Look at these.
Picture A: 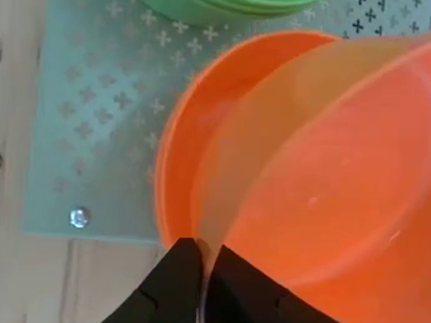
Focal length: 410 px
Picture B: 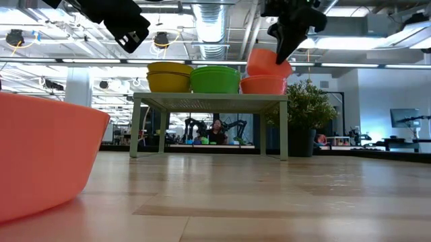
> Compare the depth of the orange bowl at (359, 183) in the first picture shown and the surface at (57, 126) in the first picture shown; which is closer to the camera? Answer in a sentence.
Of the two, the orange bowl at (359, 183) in the first picture shown and the surface at (57, 126) in the first picture shown, the one nearest the camera is the orange bowl at (359, 183) in the first picture shown.
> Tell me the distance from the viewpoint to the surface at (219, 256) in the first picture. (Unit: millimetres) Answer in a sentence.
Relative to the camera, the surface at (219, 256) in the first picture sits at a depth of 92 mm.
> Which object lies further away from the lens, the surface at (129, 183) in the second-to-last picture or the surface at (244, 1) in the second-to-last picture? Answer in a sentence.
Depth comparison of the surface at (129, 183) in the second-to-last picture and the surface at (244, 1) in the second-to-last picture: the farther is the surface at (129, 183) in the second-to-last picture.
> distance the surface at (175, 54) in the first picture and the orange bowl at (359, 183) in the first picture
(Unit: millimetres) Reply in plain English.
Straight-line distance, the surface at (175, 54) in the first picture to the orange bowl at (359, 183) in the first picture: 105 mm.
